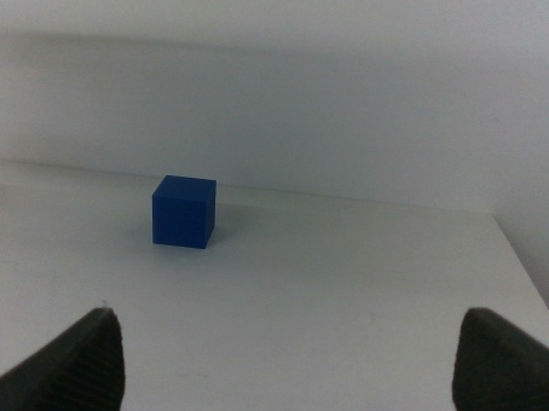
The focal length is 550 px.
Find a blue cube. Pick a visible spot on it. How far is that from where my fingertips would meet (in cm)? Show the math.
Where the fingertips would meet: pixel (287, 354), depth: about 11.9 cm
Blue cube: pixel (184, 194), depth: about 50.6 cm
Forward = object depth - fingertip depth = 50.6 - 11.9 = 38.7 cm
Right of the fingertips: about -7.1 cm
Down from the fingertips: about -4.4 cm
Distance = sqrt(forward^2 + right^2 + down^2) = sqrt(38.7^2 + (-7.1)^2 + (-4.4)^2) = 39.6 cm
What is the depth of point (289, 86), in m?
0.61
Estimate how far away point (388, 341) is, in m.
0.41
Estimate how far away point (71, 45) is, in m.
0.62
